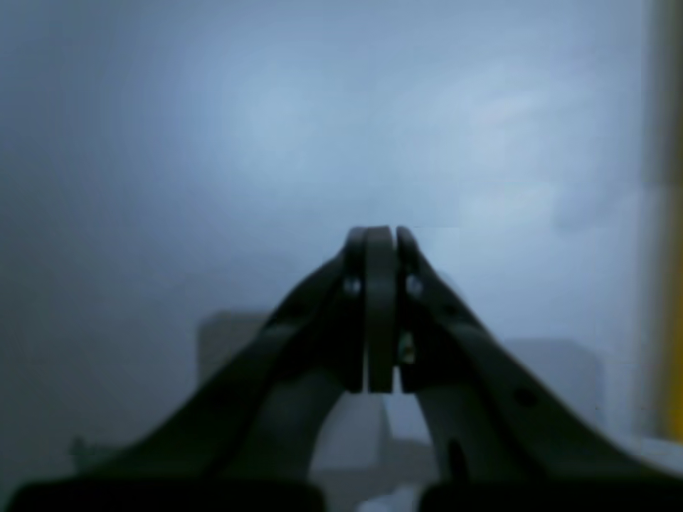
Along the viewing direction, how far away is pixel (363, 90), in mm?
approx. 144 mm
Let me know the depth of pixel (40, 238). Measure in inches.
approx. 6.9 in
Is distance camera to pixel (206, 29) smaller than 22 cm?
yes
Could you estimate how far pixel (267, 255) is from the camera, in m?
approx. 0.156 m
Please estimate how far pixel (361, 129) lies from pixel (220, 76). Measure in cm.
approx. 5.9 cm
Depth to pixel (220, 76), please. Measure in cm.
approx. 15.4 cm
